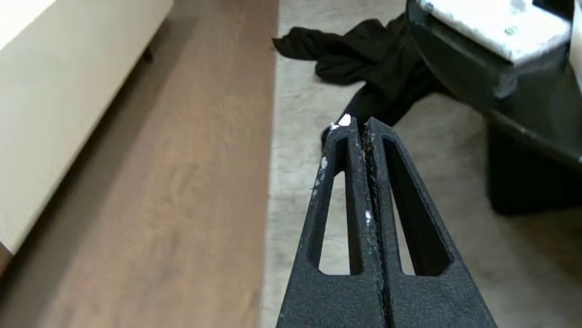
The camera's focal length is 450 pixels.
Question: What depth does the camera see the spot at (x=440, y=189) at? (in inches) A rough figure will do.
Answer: 36 in or so.

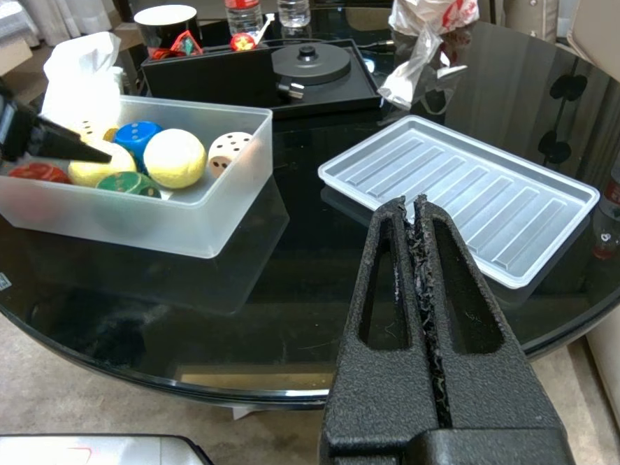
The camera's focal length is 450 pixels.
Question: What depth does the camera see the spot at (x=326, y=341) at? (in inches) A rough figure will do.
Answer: 16 in or so.

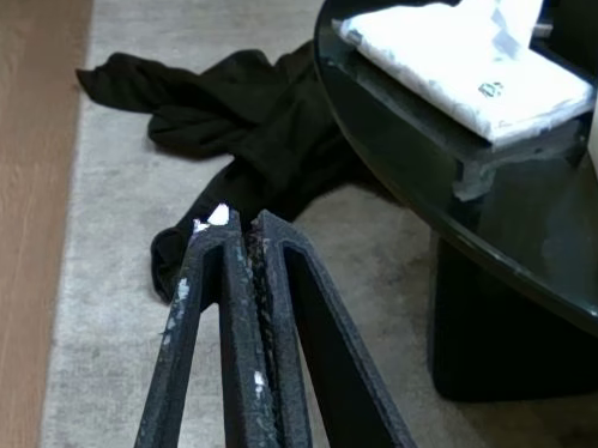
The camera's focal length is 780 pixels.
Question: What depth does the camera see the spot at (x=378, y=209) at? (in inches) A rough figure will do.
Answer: 45 in or so.

